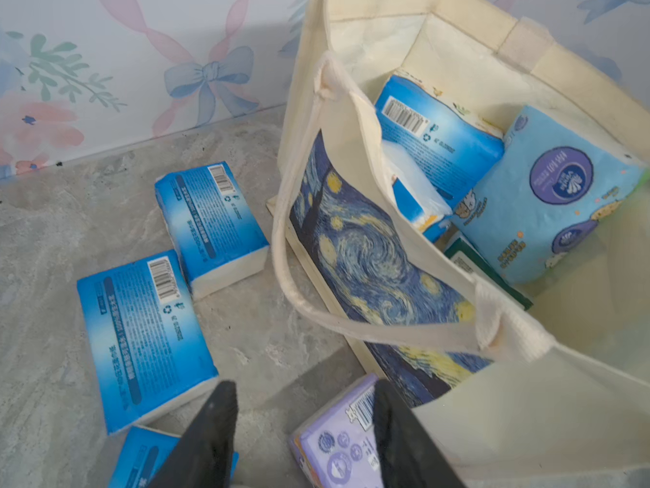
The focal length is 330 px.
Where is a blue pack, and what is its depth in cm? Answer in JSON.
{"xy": [153, 360], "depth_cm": 28.0}
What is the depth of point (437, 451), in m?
0.066
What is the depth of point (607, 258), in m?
0.279
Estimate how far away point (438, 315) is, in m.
0.266
